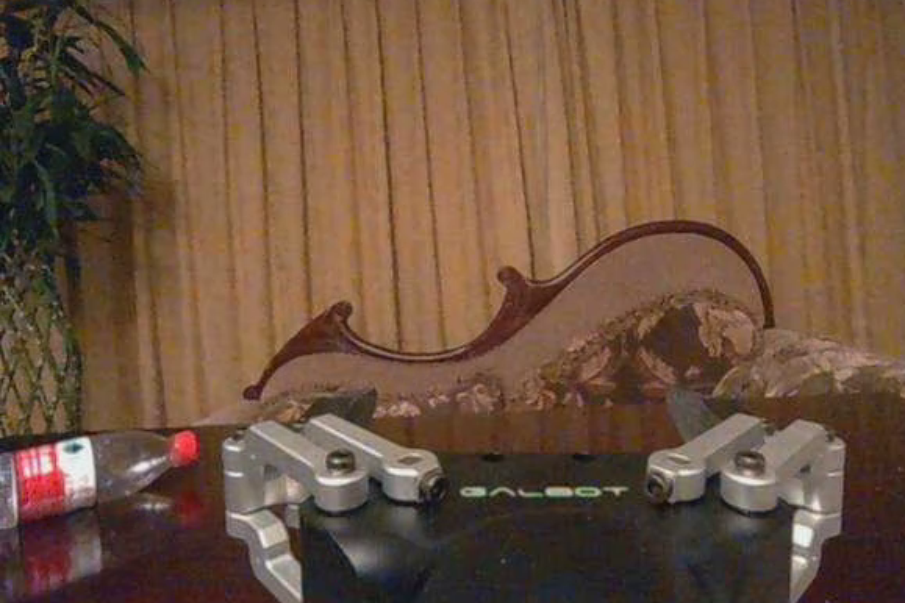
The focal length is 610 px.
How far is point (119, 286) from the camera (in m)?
2.57
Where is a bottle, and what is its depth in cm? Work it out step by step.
Location: (71, 474)
Edges: (87, 436), (103, 500)
Apparent size = sqrt((103 - 87)^2 + (500 - 436)^2) = 66 px
Real size: about 5.9 cm
Depth = focal length * real size / apparent size = 610 * 5.9 / 66 = 54.5 cm
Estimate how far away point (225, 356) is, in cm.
257.3
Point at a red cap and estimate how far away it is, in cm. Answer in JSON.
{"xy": [182, 442], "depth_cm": 59.9}
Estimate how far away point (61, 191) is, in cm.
192.8
